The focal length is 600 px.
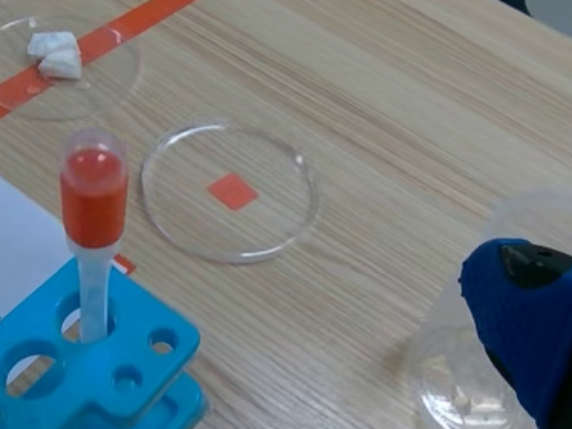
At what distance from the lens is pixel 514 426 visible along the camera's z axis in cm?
23.5

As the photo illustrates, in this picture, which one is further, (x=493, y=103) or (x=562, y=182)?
(x=493, y=103)

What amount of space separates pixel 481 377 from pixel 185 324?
0.123 meters

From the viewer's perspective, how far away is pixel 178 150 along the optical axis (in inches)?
12.90

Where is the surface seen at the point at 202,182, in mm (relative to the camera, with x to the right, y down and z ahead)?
(-44, -17, 318)

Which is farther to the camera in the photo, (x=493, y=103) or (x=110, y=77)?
(x=493, y=103)

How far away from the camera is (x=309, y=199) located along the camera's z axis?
0.325 m

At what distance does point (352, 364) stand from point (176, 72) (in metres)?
0.206

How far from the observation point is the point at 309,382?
261mm

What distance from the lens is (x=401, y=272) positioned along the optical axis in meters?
0.308

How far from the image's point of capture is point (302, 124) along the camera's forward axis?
14.19 inches

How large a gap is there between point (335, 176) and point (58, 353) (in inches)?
7.93

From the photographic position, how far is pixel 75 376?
0.169 metres

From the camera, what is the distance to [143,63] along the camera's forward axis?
0.365 metres

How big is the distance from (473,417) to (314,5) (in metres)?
0.311

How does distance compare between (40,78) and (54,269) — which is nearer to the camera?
(54,269)

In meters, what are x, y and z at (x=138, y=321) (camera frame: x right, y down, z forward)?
(-0.046, 0.033, 0.185)

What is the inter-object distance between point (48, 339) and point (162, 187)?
0.146 metres

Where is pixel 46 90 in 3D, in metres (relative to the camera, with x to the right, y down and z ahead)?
(-0.134, -0.069, 0.335)

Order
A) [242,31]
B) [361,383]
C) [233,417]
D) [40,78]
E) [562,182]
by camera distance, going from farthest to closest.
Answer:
[242,31]
[562,182]
[40,78]
[361,383]
[233,417]

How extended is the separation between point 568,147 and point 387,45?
141 millimetres

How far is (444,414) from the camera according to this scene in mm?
254

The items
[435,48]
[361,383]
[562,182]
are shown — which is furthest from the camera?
[435,48]
